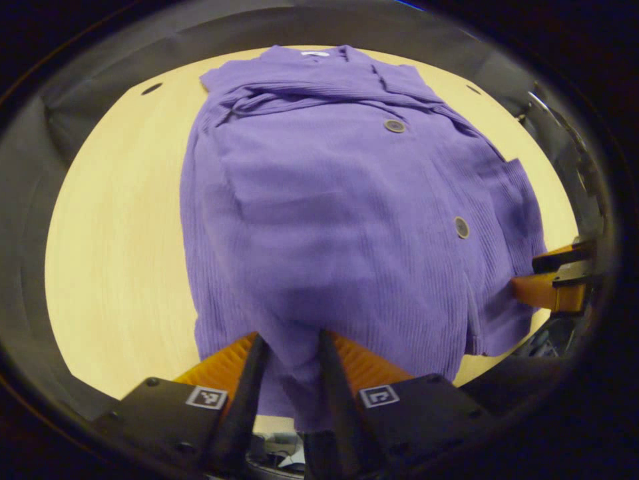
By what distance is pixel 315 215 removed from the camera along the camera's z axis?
0.515ft

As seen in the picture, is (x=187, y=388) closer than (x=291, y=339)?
Yes

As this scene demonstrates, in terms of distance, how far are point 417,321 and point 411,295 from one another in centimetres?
2.4

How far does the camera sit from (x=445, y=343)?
136 mm

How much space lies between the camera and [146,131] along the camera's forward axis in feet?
0.632

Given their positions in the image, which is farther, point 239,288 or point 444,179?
point 444,179

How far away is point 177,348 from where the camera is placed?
0.126 metres

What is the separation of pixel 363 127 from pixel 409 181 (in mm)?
81

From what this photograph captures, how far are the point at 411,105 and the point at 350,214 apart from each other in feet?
0.680

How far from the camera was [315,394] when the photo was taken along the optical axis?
0.117m

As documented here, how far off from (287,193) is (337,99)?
158 millimetres

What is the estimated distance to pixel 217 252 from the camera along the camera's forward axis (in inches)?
5.52

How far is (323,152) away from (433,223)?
4.62 inches

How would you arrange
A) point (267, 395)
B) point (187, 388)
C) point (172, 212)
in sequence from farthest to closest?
point (172, 212) > point (267, 395) > point (187, 388)

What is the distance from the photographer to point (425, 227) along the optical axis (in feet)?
0.541

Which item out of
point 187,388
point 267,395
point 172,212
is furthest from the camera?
point 172,212

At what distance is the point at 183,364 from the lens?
12.2 centimetres

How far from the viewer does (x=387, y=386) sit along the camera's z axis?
6.8 centimetres

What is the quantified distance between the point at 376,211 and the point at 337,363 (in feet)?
0.413

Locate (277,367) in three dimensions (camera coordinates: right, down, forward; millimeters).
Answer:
(-26, 101, 123)

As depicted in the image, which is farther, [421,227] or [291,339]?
[421,227]

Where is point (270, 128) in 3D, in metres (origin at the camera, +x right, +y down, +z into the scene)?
(-0.045, -0.126, 0.181)

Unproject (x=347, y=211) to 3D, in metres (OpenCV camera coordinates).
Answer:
(0.021, -0.025, 0.161)
